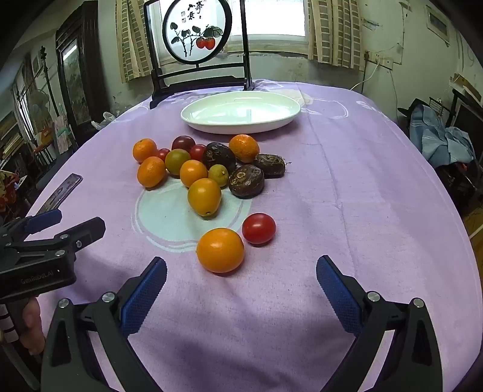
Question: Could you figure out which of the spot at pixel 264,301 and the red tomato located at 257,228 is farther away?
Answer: My answer is the red tomato located at 257,228.

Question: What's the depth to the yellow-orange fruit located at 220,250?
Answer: Roughly 13.9 cm.

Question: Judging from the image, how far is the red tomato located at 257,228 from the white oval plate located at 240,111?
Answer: About 33.9 cm apart.

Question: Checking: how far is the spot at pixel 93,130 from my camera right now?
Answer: 114.0 cm, roughly.

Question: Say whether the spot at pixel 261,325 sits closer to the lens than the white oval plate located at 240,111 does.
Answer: yes

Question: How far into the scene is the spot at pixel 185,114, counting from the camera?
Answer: 35.9 cm from the camera.

